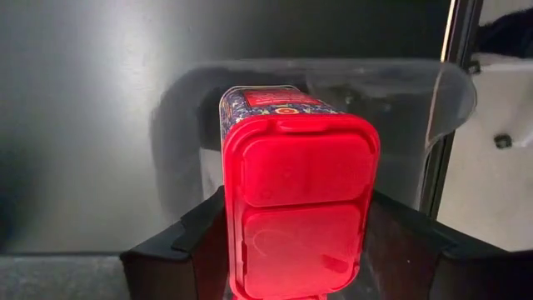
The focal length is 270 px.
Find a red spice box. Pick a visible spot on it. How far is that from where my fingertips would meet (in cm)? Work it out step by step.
Where the fingertips would meet: at (293, 200), depth ≈ 11.0 cm
Red spice box: at (291, 196), depth ≈ 8.4 cm
Forward = object depth − fingertip depth = 8.4 − 11.0 = -2.6 cm
Right of the fingertips ≈ -0.3 cm
Down from the fingertips ≈ -0.6 cm
Straight-line distance = √(forward² + right² + down²) = √((-2.6)² + (-0.3)² + (-0.6)²) = 2.7 cm
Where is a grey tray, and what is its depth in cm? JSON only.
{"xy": [455, 92], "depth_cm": 21.0}
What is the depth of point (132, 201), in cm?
19.3
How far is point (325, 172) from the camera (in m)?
0.083
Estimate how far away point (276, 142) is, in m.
0.078
